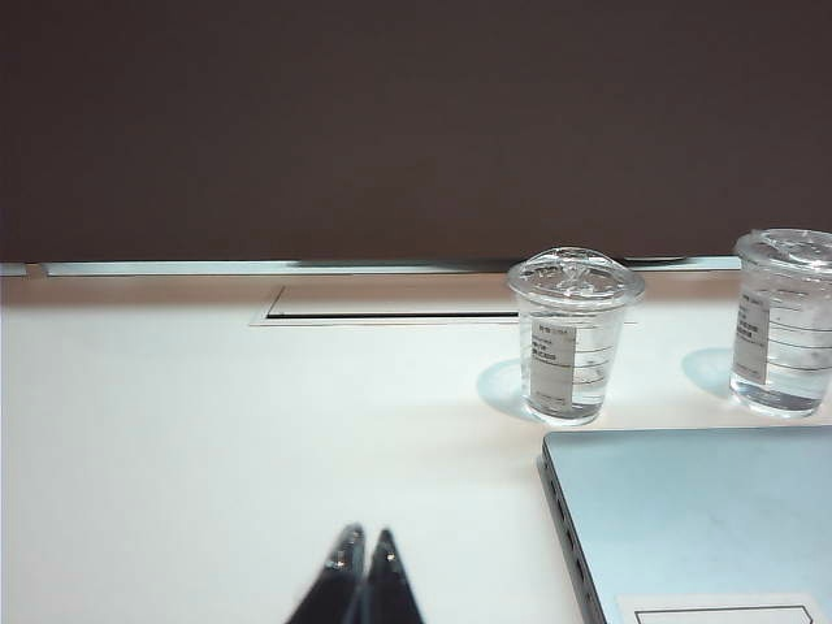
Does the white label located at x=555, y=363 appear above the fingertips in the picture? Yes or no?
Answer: yes
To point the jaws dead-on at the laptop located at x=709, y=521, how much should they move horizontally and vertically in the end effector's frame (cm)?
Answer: right: 16.2 cm; down: 17.7 cm
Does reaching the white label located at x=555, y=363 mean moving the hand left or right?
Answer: right
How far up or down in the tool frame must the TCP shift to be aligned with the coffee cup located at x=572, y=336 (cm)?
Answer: down: 12.7 cm
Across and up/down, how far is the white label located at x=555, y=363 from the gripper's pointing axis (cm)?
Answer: right: 9.6 cm; down: 15.0 cm
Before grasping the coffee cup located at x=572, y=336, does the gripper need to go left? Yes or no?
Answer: no
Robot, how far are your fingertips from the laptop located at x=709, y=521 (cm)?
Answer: 29.1 cm
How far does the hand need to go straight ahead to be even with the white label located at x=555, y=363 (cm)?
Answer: 27.9 cm
